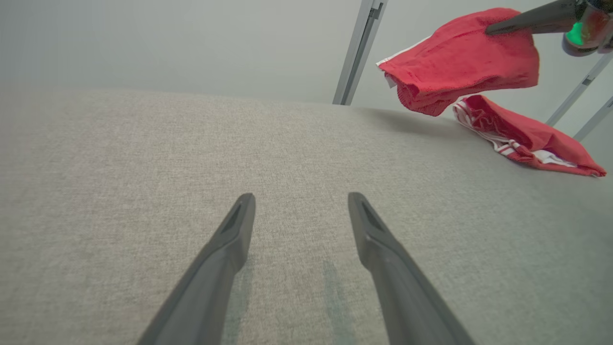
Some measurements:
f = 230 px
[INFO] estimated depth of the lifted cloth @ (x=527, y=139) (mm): 313
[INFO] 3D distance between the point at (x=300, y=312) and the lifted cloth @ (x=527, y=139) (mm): 387
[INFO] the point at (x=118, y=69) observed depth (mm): 505
